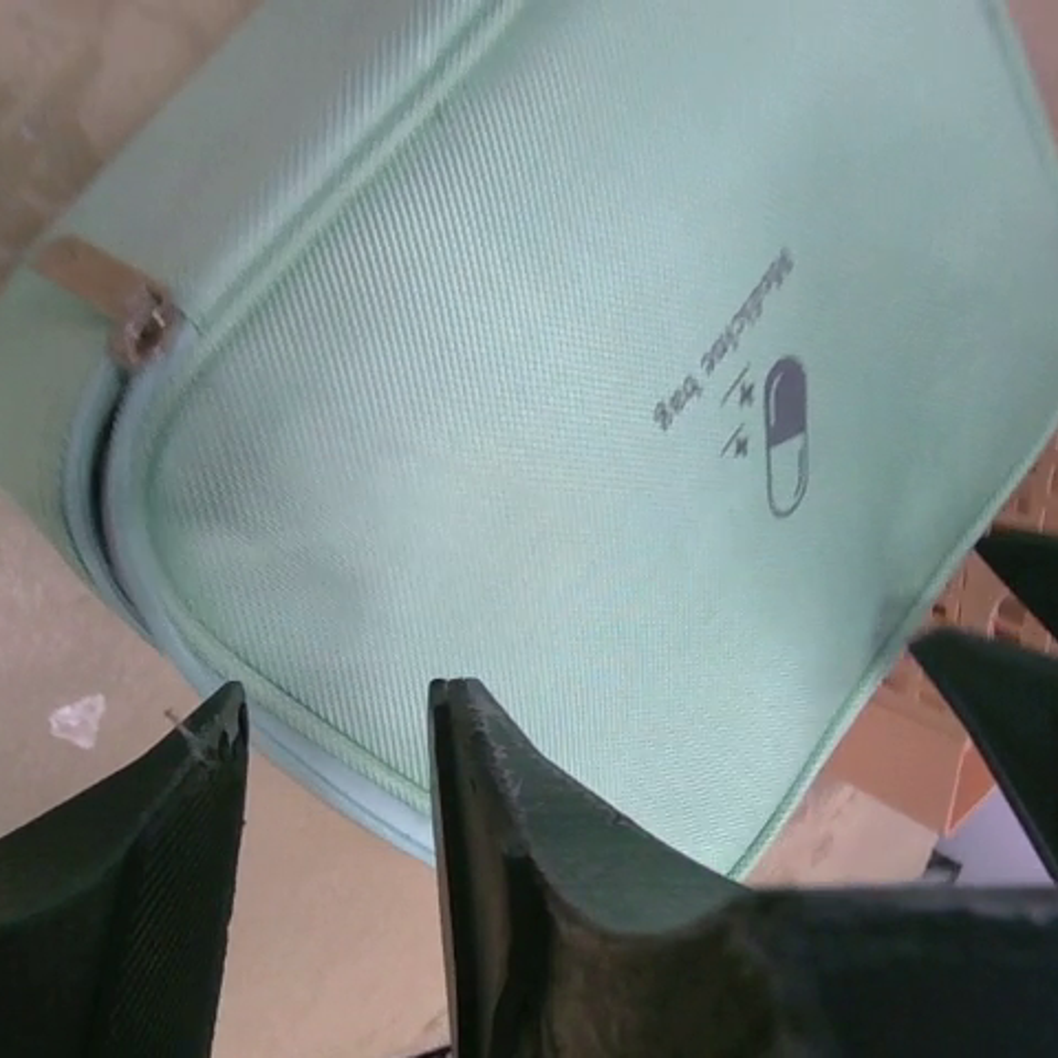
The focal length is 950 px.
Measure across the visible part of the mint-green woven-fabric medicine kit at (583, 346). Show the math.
Actual size ≈ 25.3 cm
Edge pixels: (195, 78), (938, 592)
Apparent size = sqrt((938 - 195)^2 + (592 - 78)^2) = 903 px
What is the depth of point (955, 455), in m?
0.278
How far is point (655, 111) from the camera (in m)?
0.200
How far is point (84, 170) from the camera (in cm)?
22.9
